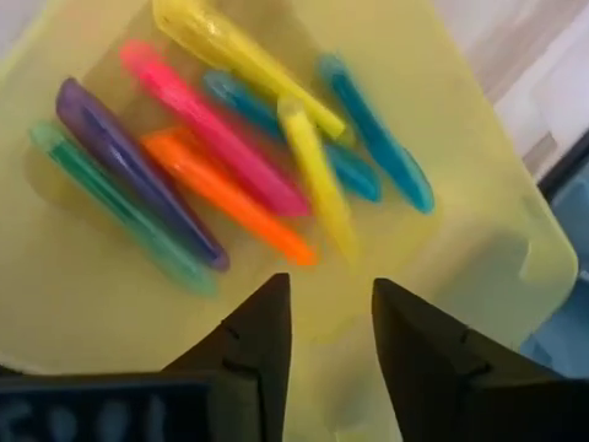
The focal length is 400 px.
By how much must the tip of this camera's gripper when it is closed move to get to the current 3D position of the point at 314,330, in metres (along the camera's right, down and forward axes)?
(-0.001, 0.037, 0.099)

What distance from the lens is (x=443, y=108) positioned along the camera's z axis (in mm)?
180

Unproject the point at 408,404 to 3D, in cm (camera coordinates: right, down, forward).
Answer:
(2.4, 3.8, 8.1)

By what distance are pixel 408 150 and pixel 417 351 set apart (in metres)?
0.126

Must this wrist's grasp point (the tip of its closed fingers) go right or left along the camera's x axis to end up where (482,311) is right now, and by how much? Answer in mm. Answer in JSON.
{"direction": "right", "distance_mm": 70}

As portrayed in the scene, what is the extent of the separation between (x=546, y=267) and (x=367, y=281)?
81mm

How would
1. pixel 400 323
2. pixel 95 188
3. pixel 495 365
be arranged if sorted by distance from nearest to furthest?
pixel 495 365
pixel 400 323
pixel 95 188

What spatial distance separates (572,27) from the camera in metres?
0.184

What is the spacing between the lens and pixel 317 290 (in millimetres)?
199

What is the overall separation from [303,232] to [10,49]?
0.122 m

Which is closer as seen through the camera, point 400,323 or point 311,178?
point 400,323

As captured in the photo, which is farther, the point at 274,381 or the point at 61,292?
the point at 61,292

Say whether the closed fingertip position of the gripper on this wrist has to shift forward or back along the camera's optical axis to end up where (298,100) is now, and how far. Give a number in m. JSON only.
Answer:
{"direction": "forward", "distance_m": 0.032}

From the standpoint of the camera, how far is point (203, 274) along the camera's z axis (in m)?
0.172

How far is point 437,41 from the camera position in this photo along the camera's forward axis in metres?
0.165

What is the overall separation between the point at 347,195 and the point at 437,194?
0.171 ft

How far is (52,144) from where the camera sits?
0.132 metres

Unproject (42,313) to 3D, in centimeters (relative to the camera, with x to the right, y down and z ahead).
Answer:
(-10.3, 3.8, 16.2)

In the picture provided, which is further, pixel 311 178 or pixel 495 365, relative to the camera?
pixel 311 178

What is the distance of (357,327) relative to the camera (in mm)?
205

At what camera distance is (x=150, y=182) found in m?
0.143

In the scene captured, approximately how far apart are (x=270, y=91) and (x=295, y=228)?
62 mm

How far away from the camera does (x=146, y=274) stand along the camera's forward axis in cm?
16.6

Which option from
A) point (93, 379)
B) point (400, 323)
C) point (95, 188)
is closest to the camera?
point (93, 379)

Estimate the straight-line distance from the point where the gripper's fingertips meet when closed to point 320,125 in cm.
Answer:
7.1

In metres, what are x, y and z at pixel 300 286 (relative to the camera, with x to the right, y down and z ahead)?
(0.003, 0.032, 0.195)

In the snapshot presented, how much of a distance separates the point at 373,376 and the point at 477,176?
11.4 centimetres
